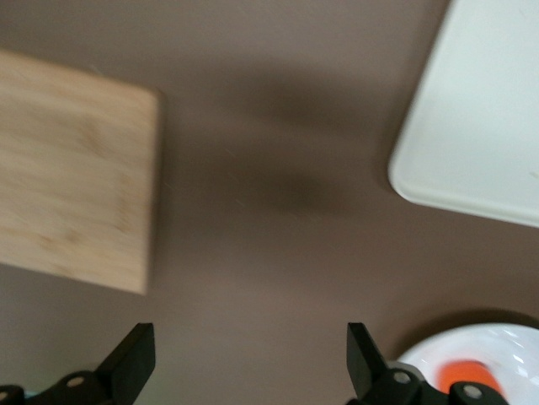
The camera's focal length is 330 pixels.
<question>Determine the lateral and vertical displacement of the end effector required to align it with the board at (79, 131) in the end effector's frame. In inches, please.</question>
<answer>Left: 6.5 in and up: 4.7 in</answer>
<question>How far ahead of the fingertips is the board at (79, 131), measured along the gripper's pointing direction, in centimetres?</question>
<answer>~14.2 cm</answer>
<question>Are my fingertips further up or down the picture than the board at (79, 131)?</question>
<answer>Down</answer>
